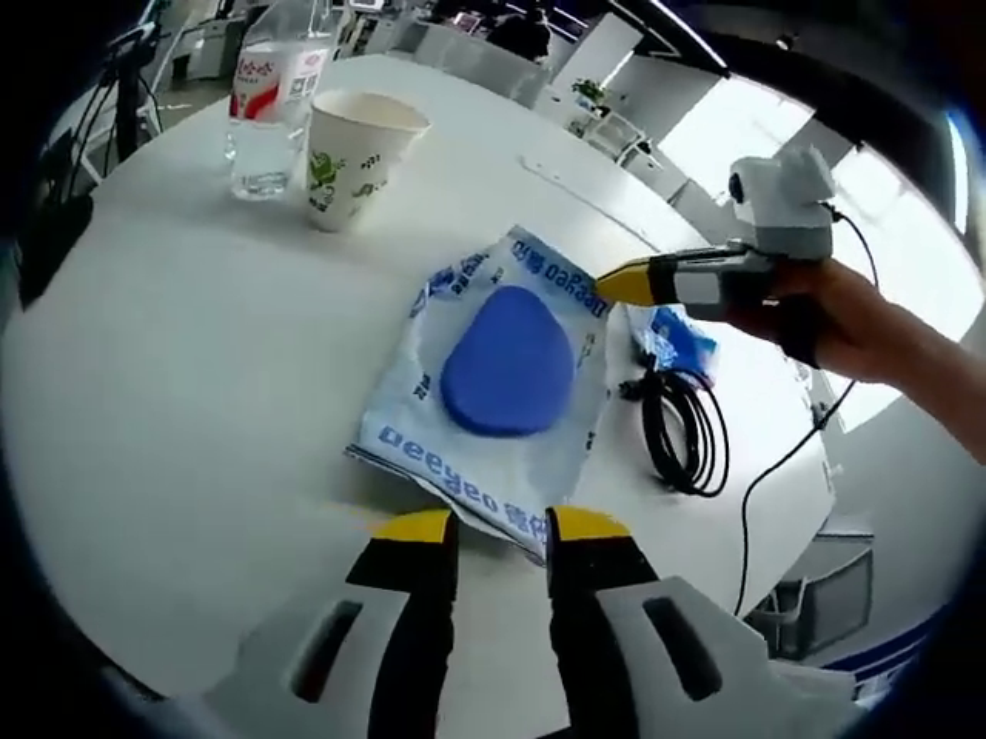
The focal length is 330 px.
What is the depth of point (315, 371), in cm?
13.2
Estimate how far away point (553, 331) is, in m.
0.22
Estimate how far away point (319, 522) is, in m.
0.10
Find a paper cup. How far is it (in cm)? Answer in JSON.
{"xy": [364, 131], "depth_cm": 12.2}
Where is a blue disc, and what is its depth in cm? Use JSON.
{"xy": [509, 373], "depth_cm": 17.9}
